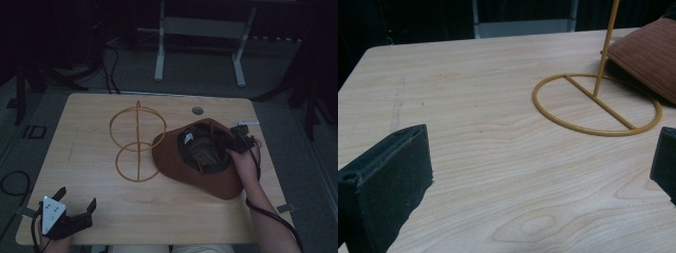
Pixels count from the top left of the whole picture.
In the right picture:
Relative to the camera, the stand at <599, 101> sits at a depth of 28.9 centimeters.
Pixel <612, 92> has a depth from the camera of 31.6 centimeters.
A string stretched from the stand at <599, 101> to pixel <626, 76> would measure 11.1 centimeters.
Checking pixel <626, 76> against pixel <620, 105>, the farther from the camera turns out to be pixel <626, 76>.
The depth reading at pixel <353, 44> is 114.6 centimeters.
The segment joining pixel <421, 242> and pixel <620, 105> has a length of 26.4 centimeters.
